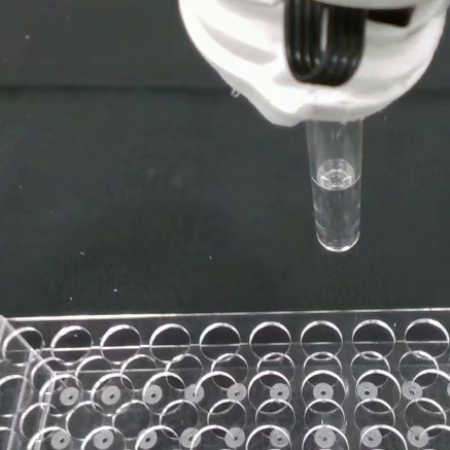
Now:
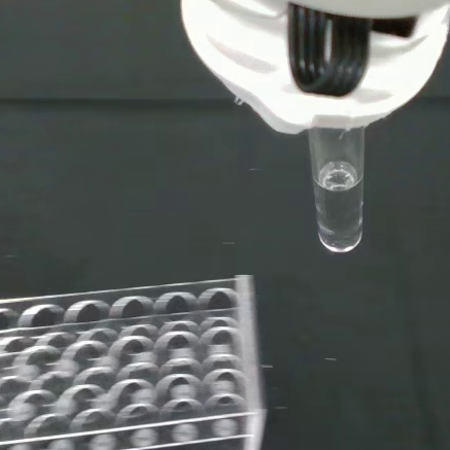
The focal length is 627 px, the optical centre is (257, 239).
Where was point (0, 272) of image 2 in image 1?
[200, 275]
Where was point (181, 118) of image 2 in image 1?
[391, 110]
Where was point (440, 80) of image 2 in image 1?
out of view
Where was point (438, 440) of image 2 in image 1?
out of view
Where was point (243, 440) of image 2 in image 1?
out of view
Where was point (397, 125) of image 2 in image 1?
out of view
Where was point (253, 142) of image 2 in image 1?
out of view
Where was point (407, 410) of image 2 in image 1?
out of view
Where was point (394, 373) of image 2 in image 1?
out of view
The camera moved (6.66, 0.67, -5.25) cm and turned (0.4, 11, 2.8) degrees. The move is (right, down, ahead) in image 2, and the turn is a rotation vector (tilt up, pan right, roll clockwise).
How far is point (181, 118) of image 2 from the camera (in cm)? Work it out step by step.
Same point in image 1: (391, 110)
Lens distortion: small
Without the rotation = (391, 110) rotated by (-0.4, -11, -2.8) degrees = (262, 114)
Shift in x = 262 - 181 = 81 px
Pixels from centre = 262 - 257 = 5 px
Depth = (focal length * move right - pixels from centre * move ahead) / shift = (627 * 6.66 - 5 * (-5.25)) / 81 = (4175.82 - (-26.25)) / 81 = 4202.07 / 81 = 51.9 cm
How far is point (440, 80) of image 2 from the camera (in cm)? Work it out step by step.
Same point in image 1: out of view, so can't triangulate
Estimated depth ~ 56.7 cm
